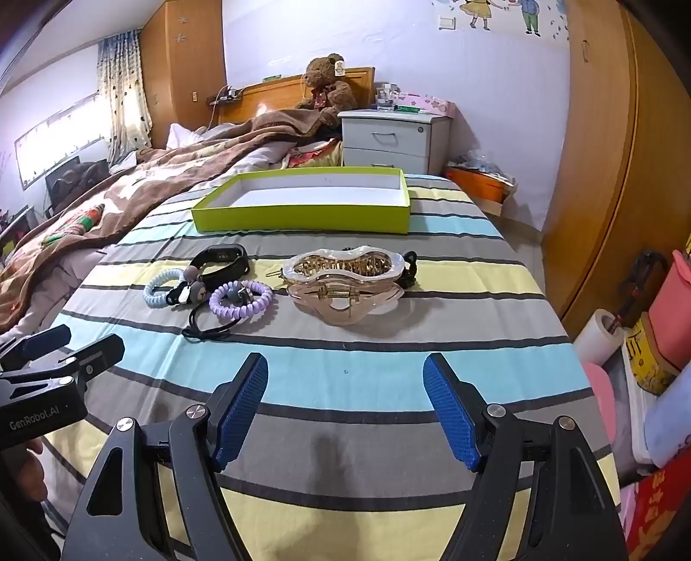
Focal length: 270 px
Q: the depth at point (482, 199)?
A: 1055 mm or so.
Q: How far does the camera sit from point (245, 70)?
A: About 1492 mm.
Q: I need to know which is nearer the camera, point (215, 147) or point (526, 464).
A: Pretty sure it's point (526, 464).
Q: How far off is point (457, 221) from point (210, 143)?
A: Around 1378 mm, point to point.
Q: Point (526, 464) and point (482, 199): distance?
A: It comes to 1209 mm.
